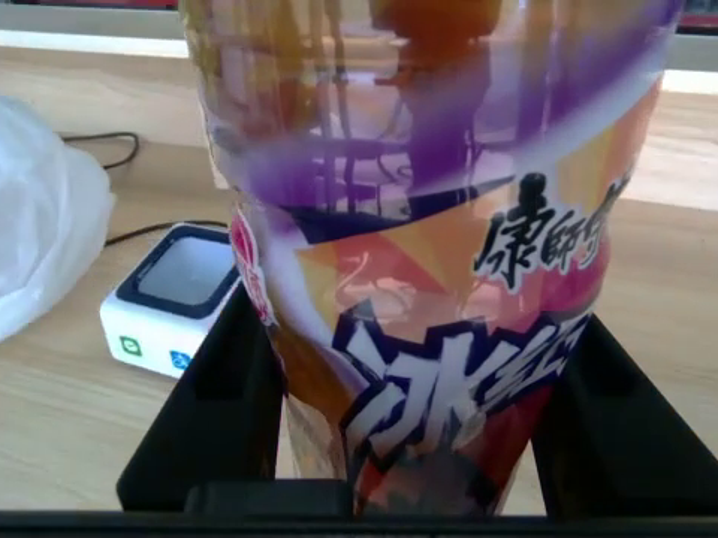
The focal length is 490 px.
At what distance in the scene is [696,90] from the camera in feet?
1.320

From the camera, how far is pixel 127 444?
0.329m

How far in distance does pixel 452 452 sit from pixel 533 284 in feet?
0.109

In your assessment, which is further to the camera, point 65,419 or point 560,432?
point 65,419

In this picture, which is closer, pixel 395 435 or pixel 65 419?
pixel 395 435

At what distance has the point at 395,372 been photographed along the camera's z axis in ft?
0.235

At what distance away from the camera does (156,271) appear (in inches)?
14.76

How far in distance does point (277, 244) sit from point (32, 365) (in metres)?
0.410

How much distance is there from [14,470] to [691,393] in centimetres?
47.1

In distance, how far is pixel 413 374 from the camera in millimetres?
71

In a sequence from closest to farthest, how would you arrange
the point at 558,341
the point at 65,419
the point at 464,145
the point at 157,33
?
1. the point at 464,145
2. the point at 558,341
3. the point at 65,419
4. the point at 157,33

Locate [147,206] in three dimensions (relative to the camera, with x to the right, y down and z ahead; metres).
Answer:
(-0.251, -0.073, 0.581)

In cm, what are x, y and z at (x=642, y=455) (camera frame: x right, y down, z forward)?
(4.0, 2.7, 6.9)

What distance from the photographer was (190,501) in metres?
0.061

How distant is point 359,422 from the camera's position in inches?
3.12

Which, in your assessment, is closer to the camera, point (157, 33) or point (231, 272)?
point (231, 272)

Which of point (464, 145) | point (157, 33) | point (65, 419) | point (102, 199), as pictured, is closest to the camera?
point (464, 145)

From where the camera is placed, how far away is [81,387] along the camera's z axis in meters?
0.366

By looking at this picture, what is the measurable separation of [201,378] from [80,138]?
80.1 cm

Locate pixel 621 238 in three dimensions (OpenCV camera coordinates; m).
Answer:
(0.268, -0.031, 0.495)

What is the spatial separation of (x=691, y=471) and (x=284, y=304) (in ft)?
0.201

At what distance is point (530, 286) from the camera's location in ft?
0.218

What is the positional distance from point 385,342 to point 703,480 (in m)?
0.047
